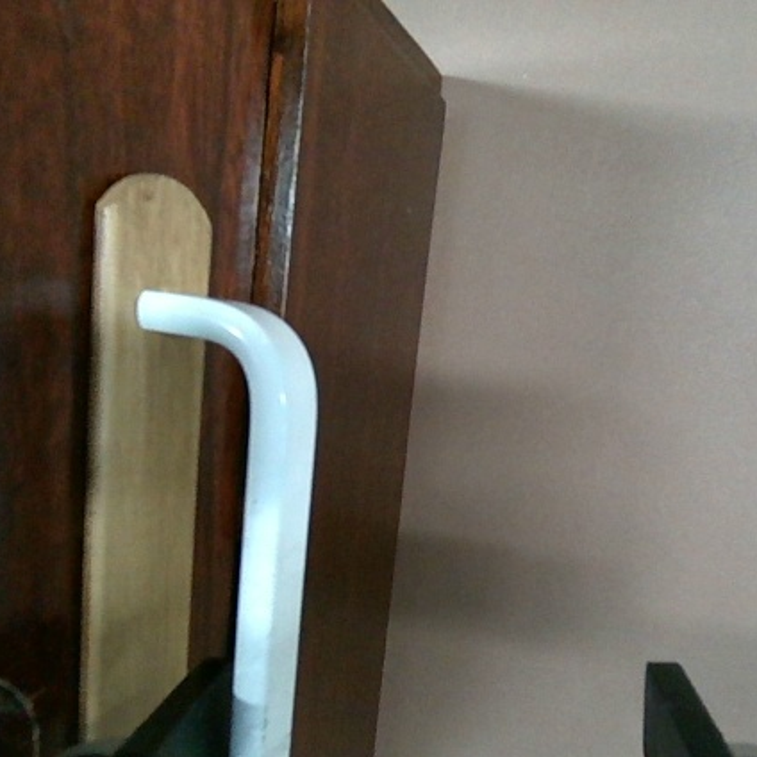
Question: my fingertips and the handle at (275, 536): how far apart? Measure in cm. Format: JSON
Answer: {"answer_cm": 6.5}

